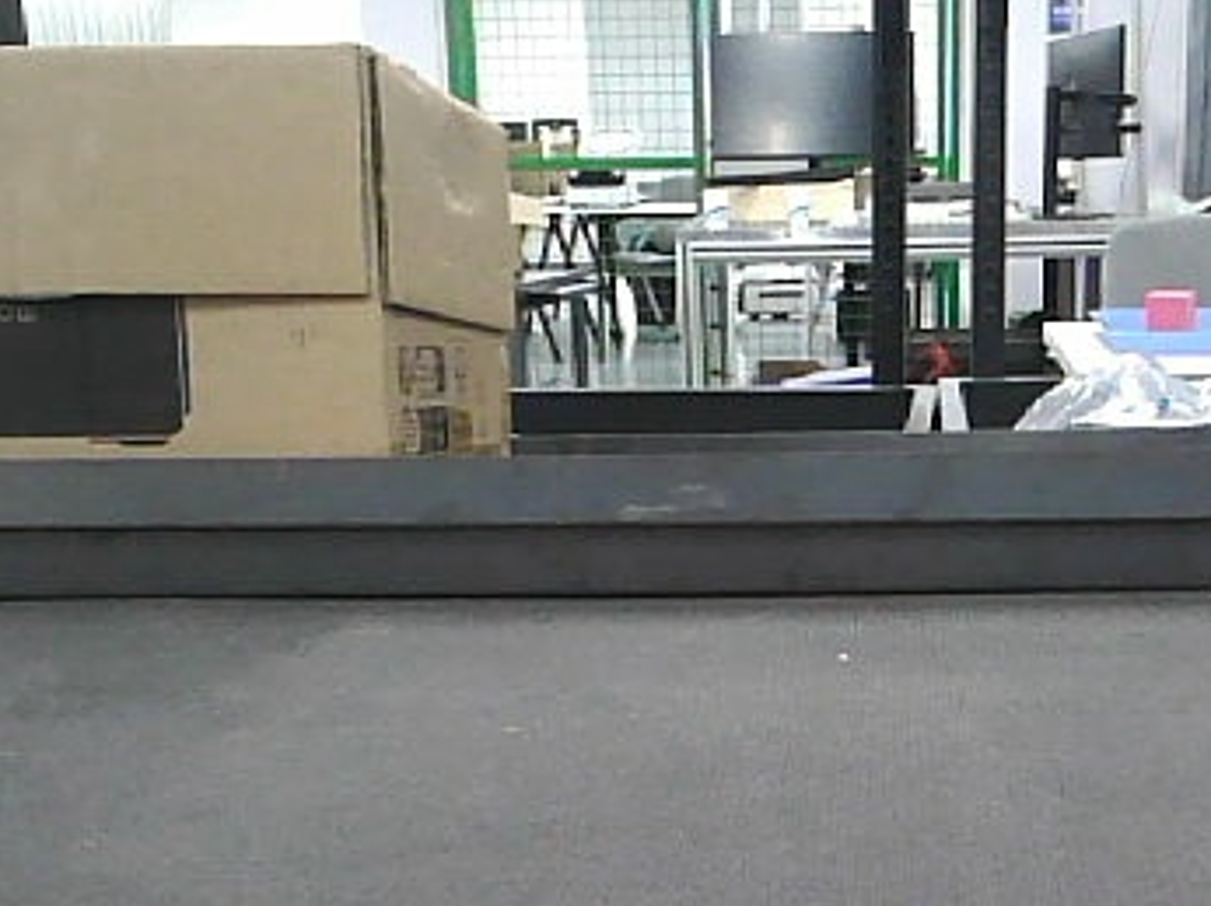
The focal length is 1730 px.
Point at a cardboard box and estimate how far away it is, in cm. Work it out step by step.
Location: (103, 246)
Edges: (114, 51), (118, 449)
Size in pixels = sqrt((118 - 114)^2 + (449 - 51)^2) = 398 px
Physical size ≈ 21.4 cm
Depth = focal length * physical size / size in pixels = 1730 * 21.4 / 398 = 93.0 cm
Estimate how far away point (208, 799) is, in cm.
67.0
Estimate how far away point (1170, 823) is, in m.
0.630
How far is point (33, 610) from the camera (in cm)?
94.9
